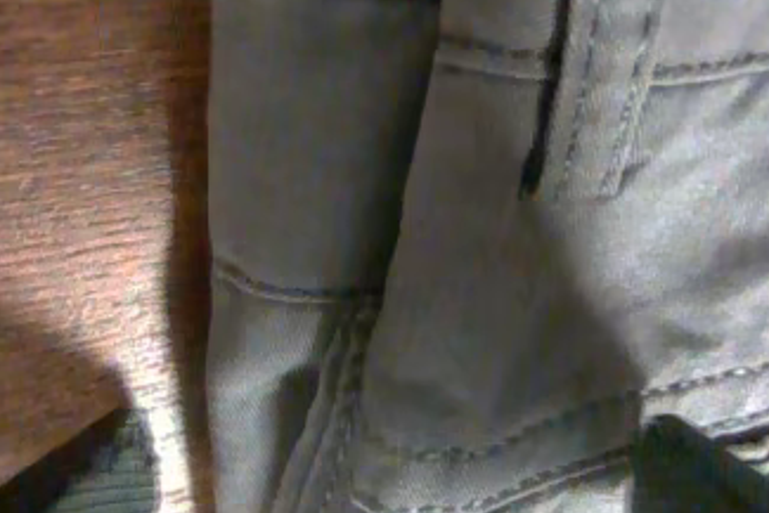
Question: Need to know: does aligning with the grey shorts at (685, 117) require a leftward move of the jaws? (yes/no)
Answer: no

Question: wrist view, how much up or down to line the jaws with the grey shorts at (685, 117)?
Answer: On the wrist cam picture, the grey shorts at (685, 117) is away from where the fingers aim, vertically, by 4.3 centimetres up.

